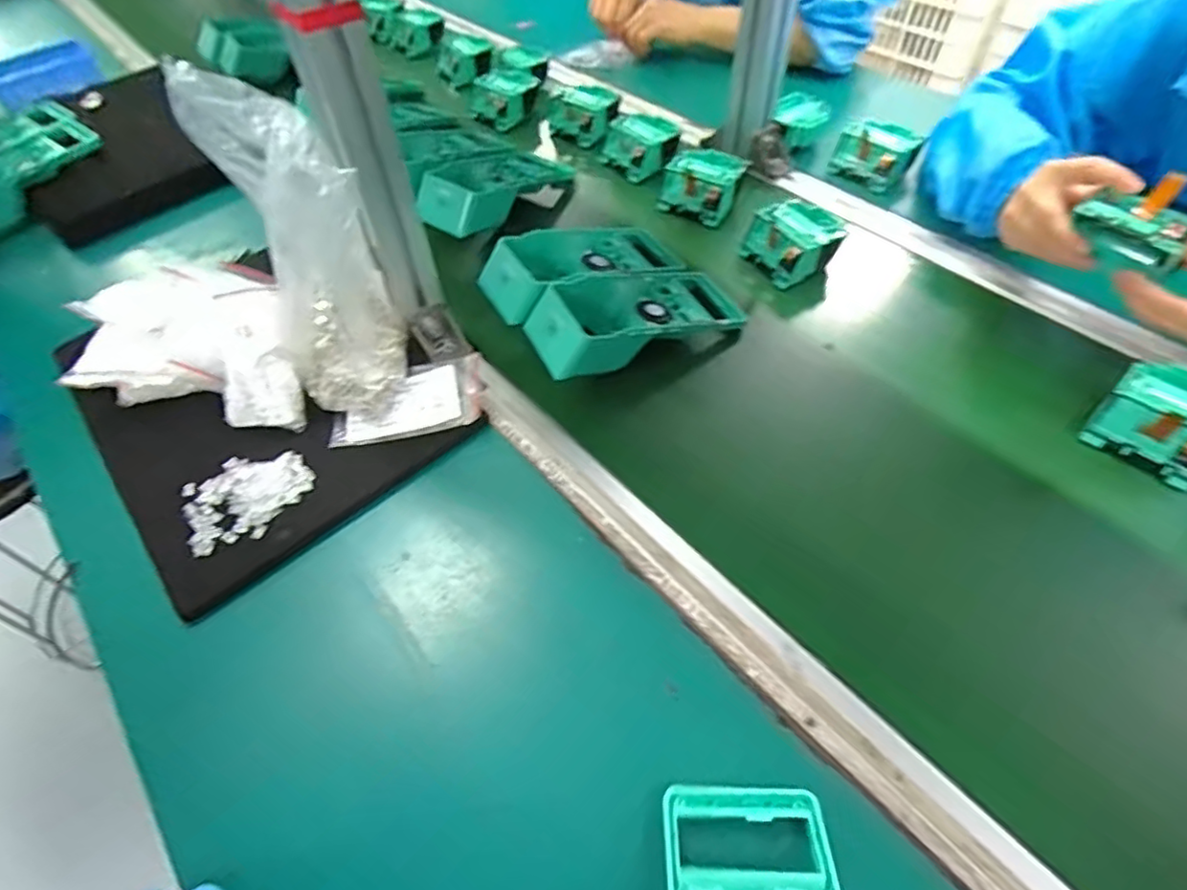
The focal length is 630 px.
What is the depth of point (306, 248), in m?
0.43
